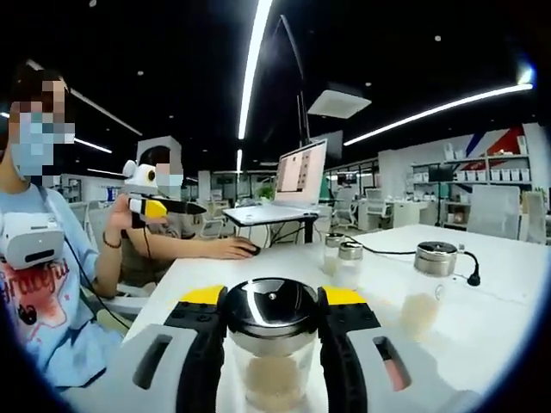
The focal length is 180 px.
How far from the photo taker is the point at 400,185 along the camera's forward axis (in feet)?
13.799

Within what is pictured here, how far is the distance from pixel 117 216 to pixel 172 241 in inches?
8.85

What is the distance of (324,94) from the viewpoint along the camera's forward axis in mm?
2406

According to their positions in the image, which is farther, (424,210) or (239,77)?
(424,210)

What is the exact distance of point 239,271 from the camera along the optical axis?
0.415m

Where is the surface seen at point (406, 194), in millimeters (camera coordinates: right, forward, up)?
(3683, 4051, 303)

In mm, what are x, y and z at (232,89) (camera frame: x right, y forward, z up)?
(-704, 2572, 1964)

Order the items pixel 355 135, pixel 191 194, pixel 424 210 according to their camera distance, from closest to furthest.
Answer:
pixel 424 210
pixel 355 135
pixel 191 194

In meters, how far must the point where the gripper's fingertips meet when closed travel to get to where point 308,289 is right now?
0.028

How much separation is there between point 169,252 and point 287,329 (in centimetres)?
52.1

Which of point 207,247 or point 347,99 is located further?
point 347,99

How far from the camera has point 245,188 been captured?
17.211ft

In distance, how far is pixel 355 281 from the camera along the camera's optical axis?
286 mm

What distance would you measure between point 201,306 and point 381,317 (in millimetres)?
259

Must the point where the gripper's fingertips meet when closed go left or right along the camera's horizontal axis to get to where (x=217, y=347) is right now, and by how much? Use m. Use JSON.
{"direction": "left", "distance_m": 0.035}

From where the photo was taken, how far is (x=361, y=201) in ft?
12.290

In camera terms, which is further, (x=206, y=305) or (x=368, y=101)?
(x=368, y=101)

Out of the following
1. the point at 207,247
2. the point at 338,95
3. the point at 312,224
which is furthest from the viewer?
the point at 338,95

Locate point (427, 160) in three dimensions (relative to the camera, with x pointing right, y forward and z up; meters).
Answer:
(4.149, 3.483, 1.225)

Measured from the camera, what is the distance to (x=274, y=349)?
0.242 feet

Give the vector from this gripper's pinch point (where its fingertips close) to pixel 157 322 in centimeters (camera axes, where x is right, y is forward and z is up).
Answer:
(-18.4, 6.1, -11.9)

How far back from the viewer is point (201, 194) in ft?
16.760

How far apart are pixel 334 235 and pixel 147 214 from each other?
0.375 metres

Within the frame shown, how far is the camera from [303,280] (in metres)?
0.363

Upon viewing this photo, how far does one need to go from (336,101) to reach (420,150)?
3.165 meters

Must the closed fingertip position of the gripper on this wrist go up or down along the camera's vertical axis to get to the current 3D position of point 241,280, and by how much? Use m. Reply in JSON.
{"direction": "down", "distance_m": 0.105}

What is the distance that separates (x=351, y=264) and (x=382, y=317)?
110 millimetres
